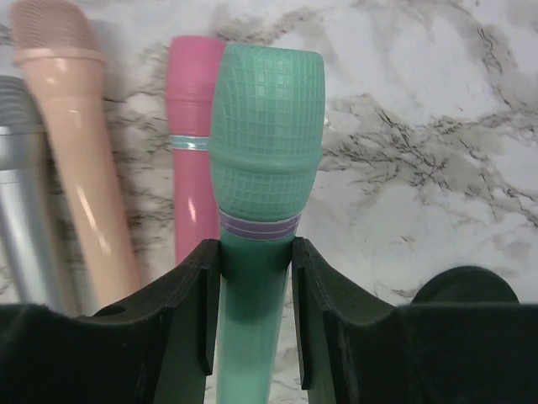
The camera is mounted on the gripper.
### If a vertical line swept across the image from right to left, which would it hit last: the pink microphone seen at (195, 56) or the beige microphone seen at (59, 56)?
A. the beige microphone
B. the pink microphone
A

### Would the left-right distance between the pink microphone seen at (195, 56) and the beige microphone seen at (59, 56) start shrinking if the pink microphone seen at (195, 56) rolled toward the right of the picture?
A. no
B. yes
A

